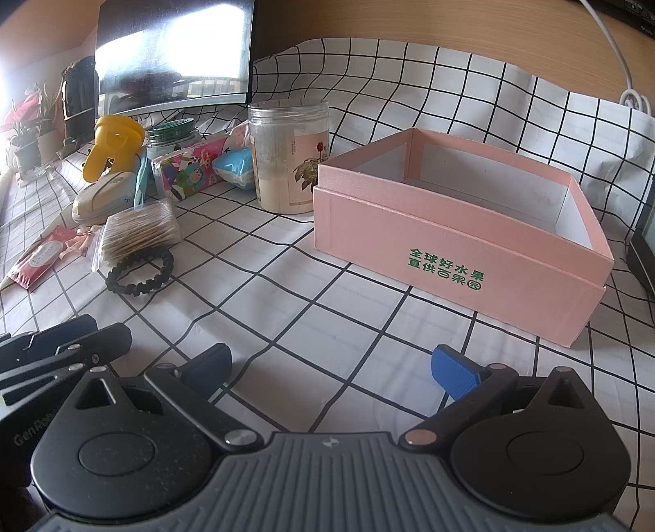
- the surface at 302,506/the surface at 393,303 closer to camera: the surface at 302,506
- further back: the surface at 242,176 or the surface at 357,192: the surface at 242,176
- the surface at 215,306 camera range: 18.2 centimetres
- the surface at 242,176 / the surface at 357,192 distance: 15.2 centimetres
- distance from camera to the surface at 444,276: 17.9 centimetres
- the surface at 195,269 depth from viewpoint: 21.1 centimetres
